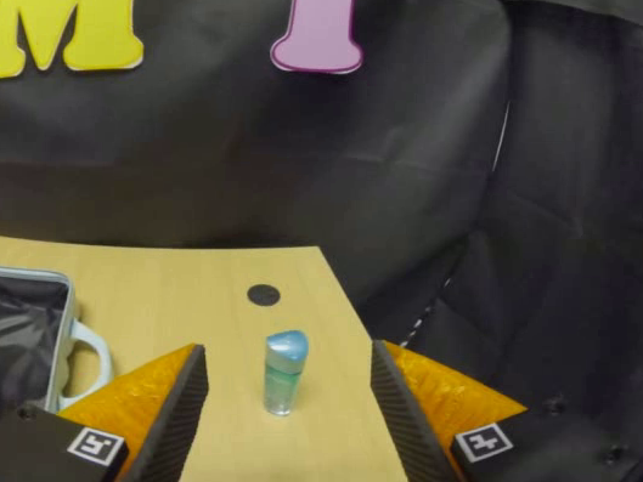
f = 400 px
**For the surface at x=199, y=166 and the surface at x=387, y=265, whose distance to the camera is larger?**
the surface at x=387, y=265

**How far away from the viewer does the surface at x=559, y=325 sit? Give it in meters.**
0.730 metres

**Which is the far one, the surface at x=328, y=45 or the surface at x=131, y=224?**
the surface at x=131, y=224

**Which of the surface at x=349, y=264 and the surface at x=102, y=183 is at the greater distance from the camera?**
the surface at x=349, y=264

**Tell me how far it is between the surface at x=387, y=265 and the surface at x=199, y=166. Give it in meters.**
0.492 metres

